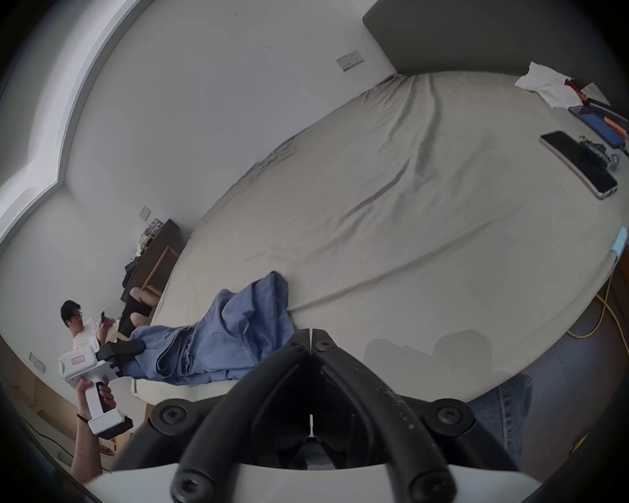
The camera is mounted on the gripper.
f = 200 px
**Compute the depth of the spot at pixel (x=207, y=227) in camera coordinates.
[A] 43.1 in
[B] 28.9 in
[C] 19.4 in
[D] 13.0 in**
[A] 43.1 in

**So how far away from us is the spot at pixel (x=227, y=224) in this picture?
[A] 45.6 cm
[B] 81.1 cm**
[B] 81.1 cm

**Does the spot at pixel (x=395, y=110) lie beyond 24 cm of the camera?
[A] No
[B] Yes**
[B] Yes

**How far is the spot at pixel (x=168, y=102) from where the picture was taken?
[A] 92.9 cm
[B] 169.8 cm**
[A] 92.9 cm

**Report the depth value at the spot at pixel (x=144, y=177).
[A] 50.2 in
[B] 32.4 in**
[A] 50.2 in

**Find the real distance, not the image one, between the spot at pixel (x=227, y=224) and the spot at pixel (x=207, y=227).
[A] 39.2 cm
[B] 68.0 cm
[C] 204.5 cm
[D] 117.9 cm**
[A] 39.2 cm

